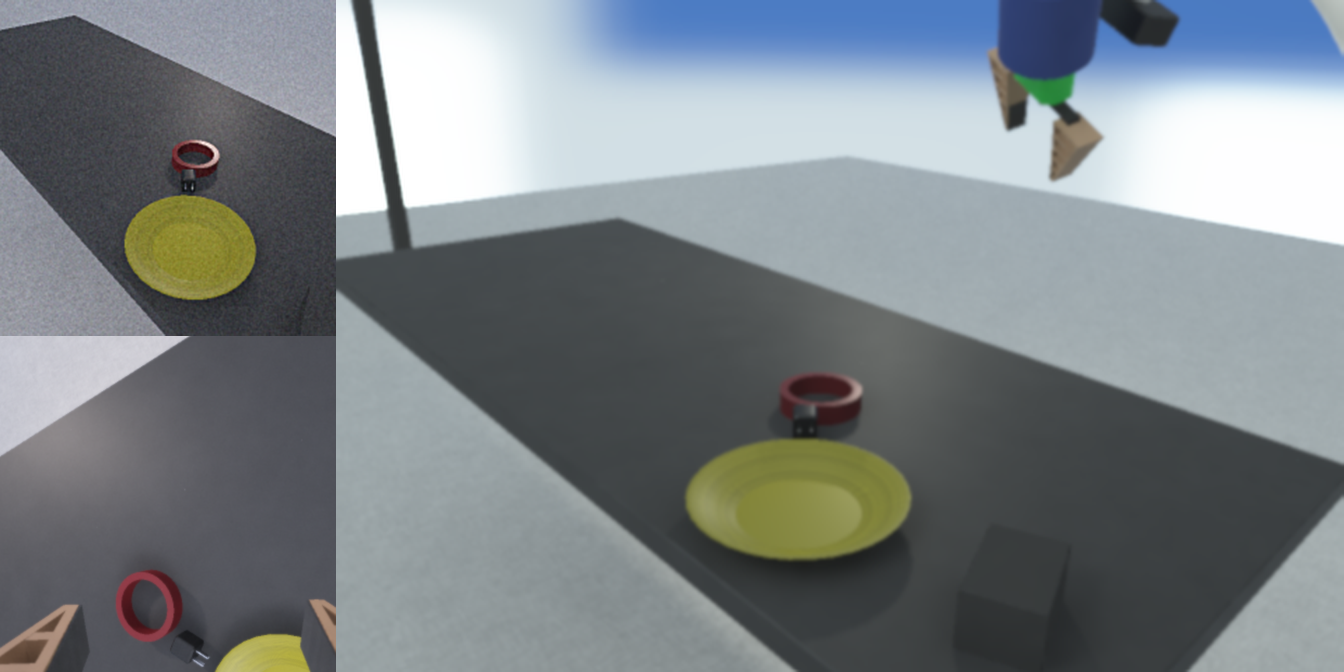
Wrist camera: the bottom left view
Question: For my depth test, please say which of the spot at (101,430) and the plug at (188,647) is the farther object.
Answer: spot at (101,430)

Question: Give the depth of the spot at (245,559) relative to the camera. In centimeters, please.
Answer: 42.9

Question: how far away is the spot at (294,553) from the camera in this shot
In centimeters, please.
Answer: 39.7

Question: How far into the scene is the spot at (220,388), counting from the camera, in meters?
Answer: 0.455

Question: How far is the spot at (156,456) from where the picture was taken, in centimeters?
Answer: 50.3

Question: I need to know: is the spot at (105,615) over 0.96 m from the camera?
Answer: Nope.

